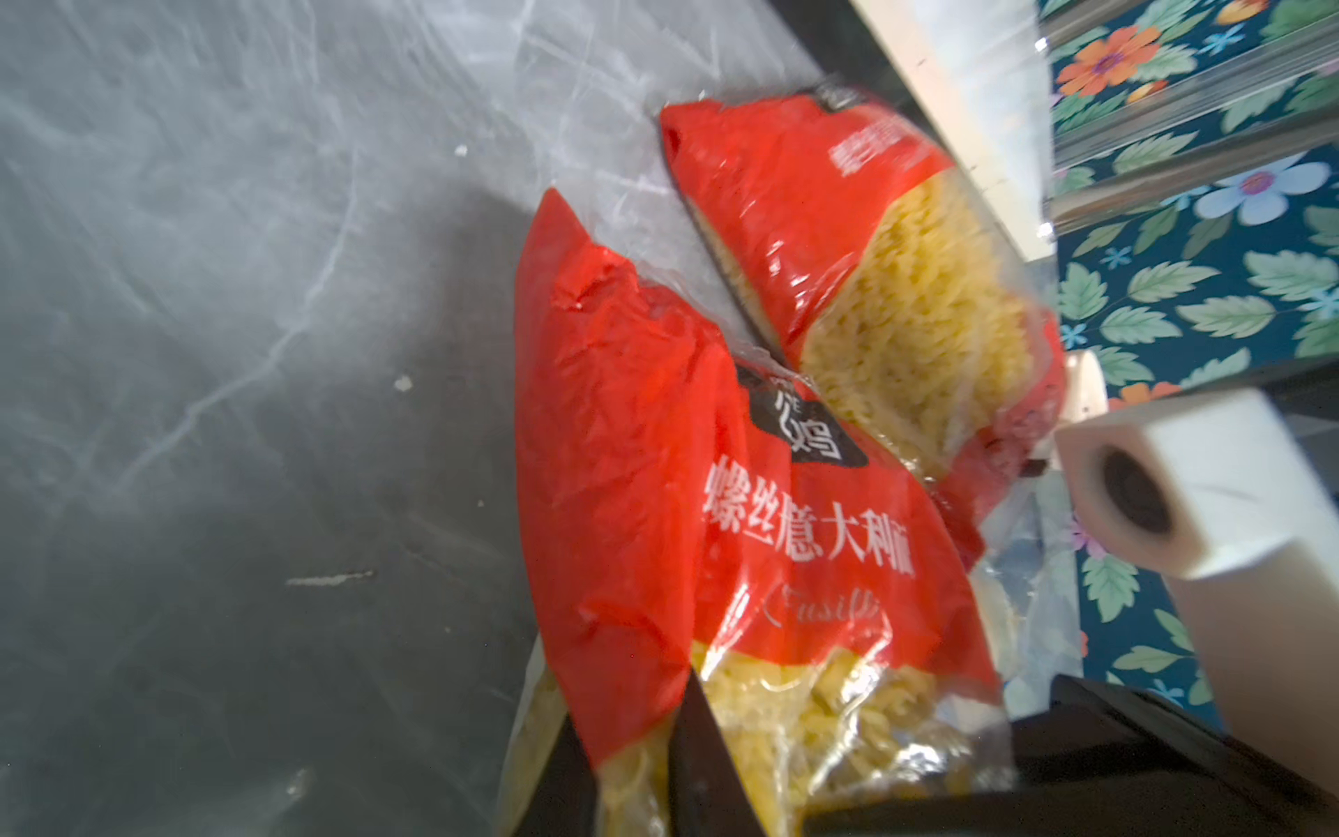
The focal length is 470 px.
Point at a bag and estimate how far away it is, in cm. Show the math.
Position in the image: (858, 248)
Endpoints: (758, 101), (1013, 480)
Span in the image = √((1013 - 758)² + (480 - 101)²) = 457 px
Real span ≈ 19.1 cm
Depth = focal length × real span / span in the image = 470 × 19.1 / 457 = 19.6 cm
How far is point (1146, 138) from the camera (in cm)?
61.5
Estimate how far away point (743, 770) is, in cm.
9.1
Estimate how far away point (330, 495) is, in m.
0.121
